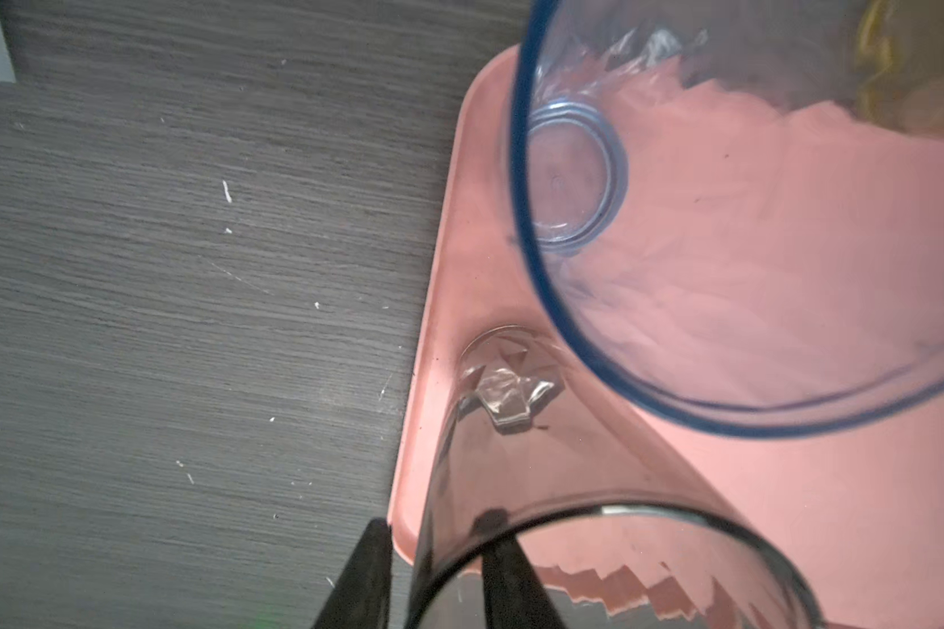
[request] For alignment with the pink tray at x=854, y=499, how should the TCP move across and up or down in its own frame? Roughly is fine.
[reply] You'd move 25 centimeters to the right and 10 centimeters down.
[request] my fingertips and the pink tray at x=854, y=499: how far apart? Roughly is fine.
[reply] That's about 29 centimeters.
